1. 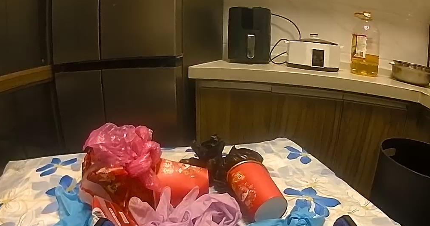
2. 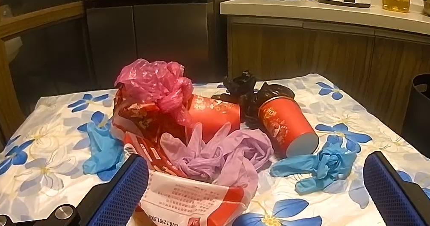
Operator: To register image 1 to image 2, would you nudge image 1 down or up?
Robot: up
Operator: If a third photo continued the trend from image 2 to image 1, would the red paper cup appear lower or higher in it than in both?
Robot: lower
